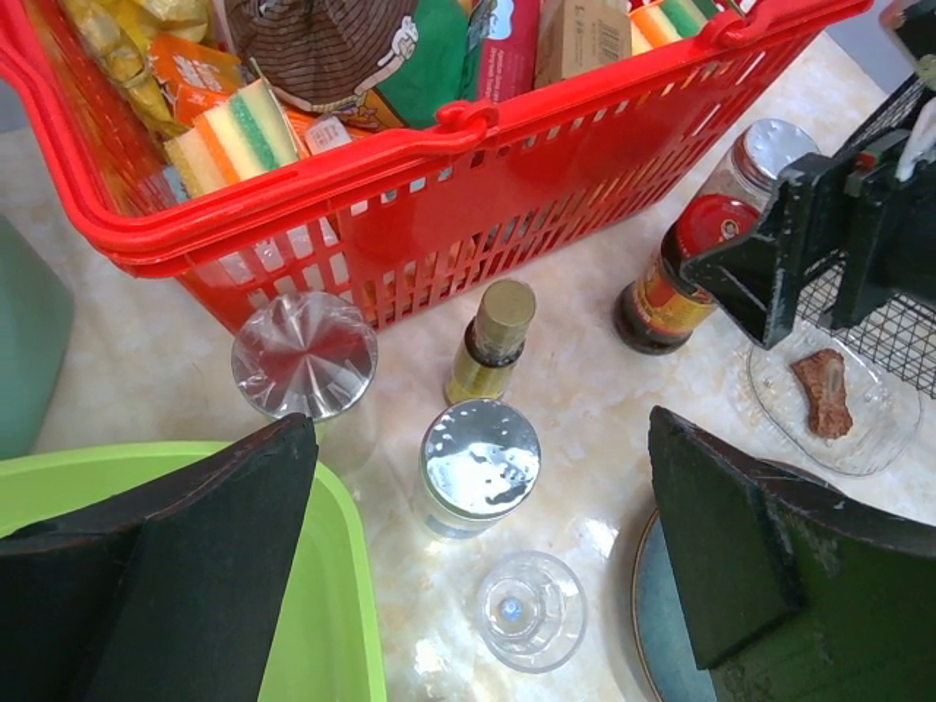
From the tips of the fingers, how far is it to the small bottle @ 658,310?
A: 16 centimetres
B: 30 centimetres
B
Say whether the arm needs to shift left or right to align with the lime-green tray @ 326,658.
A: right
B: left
B
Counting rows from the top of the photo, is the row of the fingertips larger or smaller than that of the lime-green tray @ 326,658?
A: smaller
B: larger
A
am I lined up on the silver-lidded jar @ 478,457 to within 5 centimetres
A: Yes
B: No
B
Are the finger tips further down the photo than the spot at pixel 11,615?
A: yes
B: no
B
